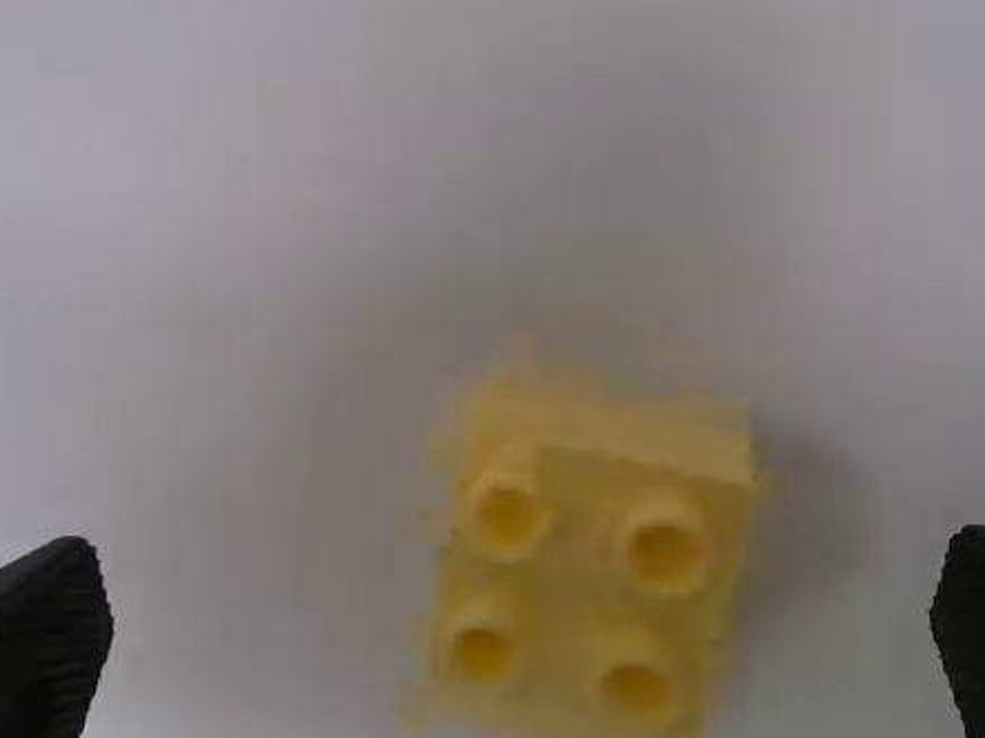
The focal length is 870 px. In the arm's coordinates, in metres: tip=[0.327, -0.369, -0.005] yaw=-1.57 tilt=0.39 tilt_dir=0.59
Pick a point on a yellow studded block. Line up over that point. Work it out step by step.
Yellow studded block: at (572, 603)
Spot straight below the gripper: (524, 580)
Offset right in the image ~ 0.006 m
Offset up in the image ~ -0.002 m
Image right, in the arm's axes = (cos(yaw), sin(yaw)) = (cos(-1.57), sin(-1.57)) = (0.001, -1.000)
Image up, in the arm's axes = (-sin(yaw), cos(yaw)) = (1.000, 0.001)
Move = offset right * image right + offset up * image up = 0.006 * (0.001, -1.000) + (-0.002) * (1.000, 0.001) = (-0.002, -0.006) m
Target = tip + move = (0.327, -0.369) + (-0.002, -0.006) = (0.325, -0.375) m
Distance to move = sqrt((-0.002)**2 + (-0.006)**2) = 0.006 m
Lined up before moving (within 0.02 m)? 0.006 < 0.02, so yes
